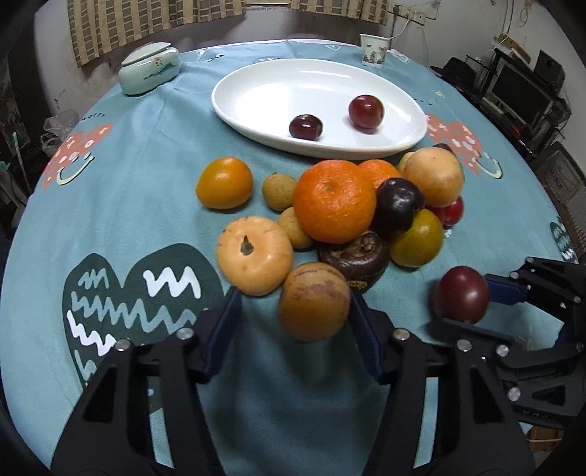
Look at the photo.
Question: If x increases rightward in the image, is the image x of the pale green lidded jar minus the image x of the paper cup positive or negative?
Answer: negative

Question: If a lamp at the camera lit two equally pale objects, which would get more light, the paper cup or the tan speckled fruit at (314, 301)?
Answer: the tan speckled fruit

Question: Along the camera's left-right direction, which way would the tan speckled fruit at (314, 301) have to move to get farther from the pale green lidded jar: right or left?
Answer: right

